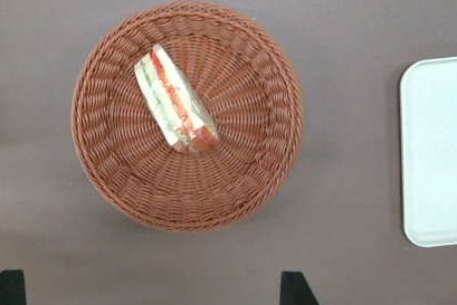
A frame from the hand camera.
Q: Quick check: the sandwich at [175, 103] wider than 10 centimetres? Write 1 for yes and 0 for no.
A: 0
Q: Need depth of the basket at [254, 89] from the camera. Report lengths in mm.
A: 580 millimetres
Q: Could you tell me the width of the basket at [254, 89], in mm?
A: 290 millimetres
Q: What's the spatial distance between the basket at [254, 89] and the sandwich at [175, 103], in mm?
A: 138 millimetres
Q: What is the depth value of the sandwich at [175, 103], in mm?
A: 491 millimetres
